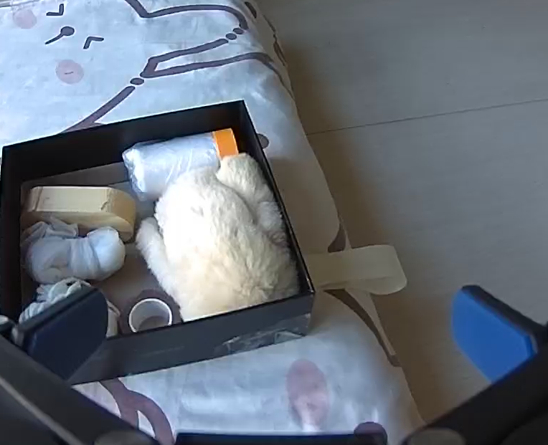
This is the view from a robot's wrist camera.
Input: How far off is the black box @ (16, 236) from whoever took this picture? I need it in mm. A rough figure will do.
Output: 363mm
Input: Depth check: which is nearer the camera, point (539, 375) or point (527, 260)?
Output: point (539, 375)
Input: Checking: how far is the black box @ (16, 236) from point (312, 41)? I need it in mm. A rough figure will do.
Output: 628mm
Input: Estimate the true distance between point (46, 383) and point (148, 255). I need it in mm. A rough figure will do.
Output: 311mm
